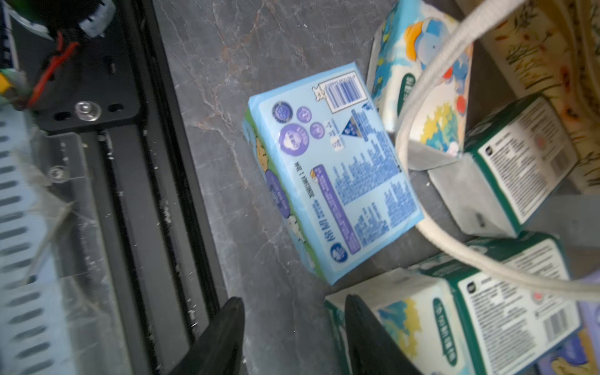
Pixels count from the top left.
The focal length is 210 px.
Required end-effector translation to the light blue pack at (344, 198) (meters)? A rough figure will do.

right: 0.04; up: 0.01; forward: 0.07

